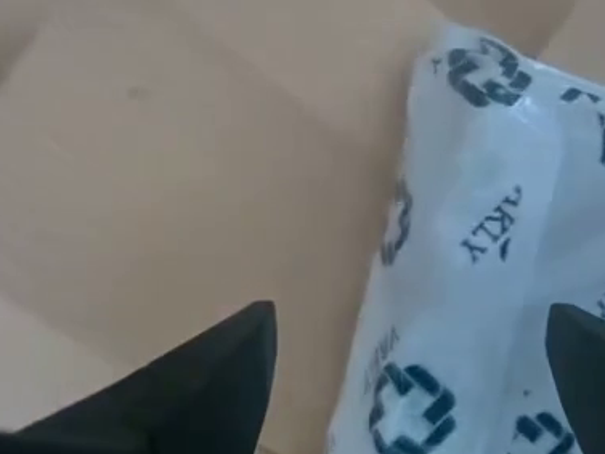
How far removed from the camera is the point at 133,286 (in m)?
0.157

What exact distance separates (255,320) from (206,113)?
7.7 cm

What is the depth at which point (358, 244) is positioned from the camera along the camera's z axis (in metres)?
0.154

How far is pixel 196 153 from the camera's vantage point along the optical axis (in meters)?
0.151

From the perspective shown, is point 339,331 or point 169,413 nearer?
point 169,413

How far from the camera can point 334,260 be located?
155mm

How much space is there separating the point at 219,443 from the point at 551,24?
141 mm

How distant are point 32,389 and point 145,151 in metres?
0.077

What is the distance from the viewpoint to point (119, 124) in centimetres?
15.1

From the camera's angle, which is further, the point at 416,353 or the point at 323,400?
the point at 323,400

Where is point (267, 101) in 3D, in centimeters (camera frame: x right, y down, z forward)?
(-0.9, -3.5, 14.9)

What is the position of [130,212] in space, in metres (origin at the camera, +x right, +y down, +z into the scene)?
(-0.048, -0.004, 0.154)

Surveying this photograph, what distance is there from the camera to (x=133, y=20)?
14.7 centimetres

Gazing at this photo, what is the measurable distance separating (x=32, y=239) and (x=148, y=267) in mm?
32

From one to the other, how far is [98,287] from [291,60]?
84 millimetres

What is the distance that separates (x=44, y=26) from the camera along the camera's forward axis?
148 mm

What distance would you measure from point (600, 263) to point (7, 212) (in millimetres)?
154

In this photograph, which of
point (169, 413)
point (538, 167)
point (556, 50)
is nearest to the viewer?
point (169, 413)

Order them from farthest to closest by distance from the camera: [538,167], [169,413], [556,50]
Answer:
1. [556,50]
2. [538,167]
3. [169,413]

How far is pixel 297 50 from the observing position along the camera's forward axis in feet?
0.483

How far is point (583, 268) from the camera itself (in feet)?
0.355

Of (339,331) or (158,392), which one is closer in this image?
(158,392)

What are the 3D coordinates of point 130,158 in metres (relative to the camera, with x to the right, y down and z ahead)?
(-0.047, -0.019, 0.152)
